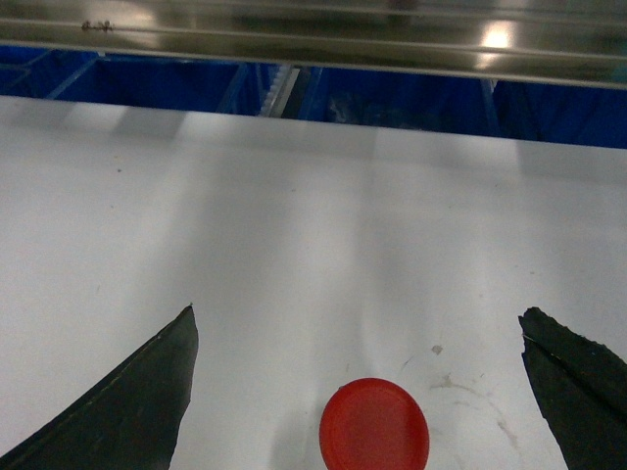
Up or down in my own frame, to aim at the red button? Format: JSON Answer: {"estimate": "down"}
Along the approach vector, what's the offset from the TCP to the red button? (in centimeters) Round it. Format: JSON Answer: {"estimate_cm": 1}
